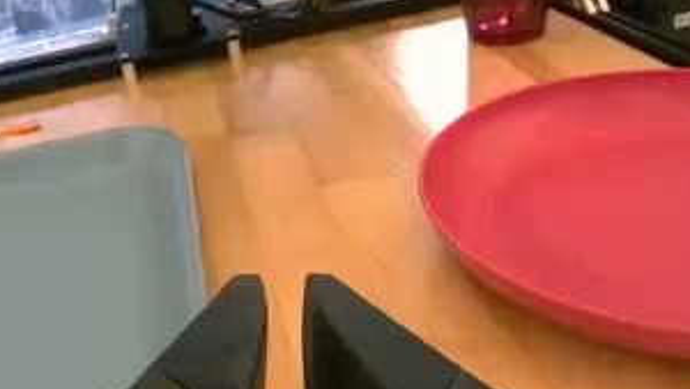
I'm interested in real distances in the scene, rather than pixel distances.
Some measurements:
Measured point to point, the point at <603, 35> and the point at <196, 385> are 67 centimeters apart.
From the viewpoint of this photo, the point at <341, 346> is 8 centimeters away.
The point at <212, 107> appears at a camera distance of 64 centimeters.
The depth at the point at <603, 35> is 68 centimeters.
